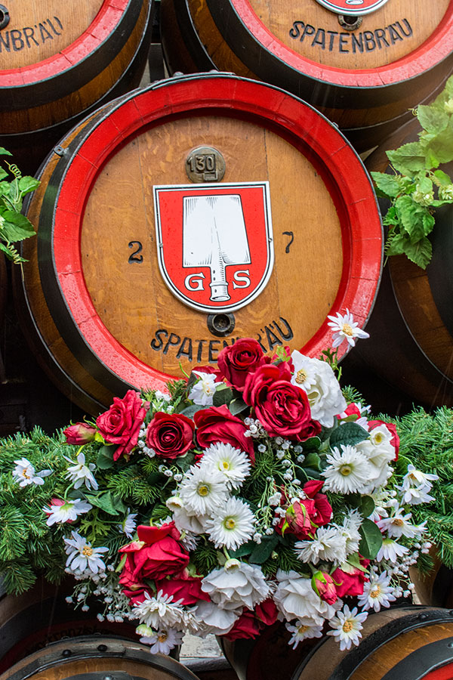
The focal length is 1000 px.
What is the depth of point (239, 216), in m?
1.686
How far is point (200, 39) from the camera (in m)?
1.801
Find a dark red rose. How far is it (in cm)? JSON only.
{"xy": [278, 402], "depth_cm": 136.6}
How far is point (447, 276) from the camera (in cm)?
173.0
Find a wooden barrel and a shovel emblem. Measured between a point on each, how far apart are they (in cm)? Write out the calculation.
Wooden barrel: at (158, 233), depth: about 165.2 cm
Shovel emblem: at (214, 242), depth: about 166.9 cm
Gap across the image: about 9.3 cm
Depth gap = 166.9 - 165.2 = 1.7 cm
Total distance = sqrt(gap across the image^2 + depth gap^2) = sqrt(9.3^2 + 1.7^2) = 9.5 cm
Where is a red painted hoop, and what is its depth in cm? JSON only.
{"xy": [212, 101], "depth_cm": 167.9}
